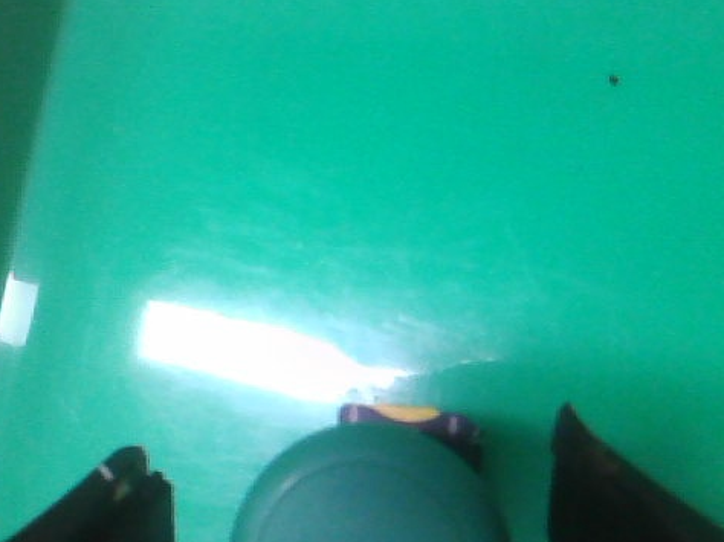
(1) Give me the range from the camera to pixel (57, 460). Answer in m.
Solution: approximately 0.184 m
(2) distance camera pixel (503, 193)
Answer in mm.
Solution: approximately 179 mm
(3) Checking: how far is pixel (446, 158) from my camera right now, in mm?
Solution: approximately 183 mm
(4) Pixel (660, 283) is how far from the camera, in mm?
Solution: approximately 171 mm
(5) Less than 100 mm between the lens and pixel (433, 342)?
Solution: no
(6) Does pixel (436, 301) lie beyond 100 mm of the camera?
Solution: yes
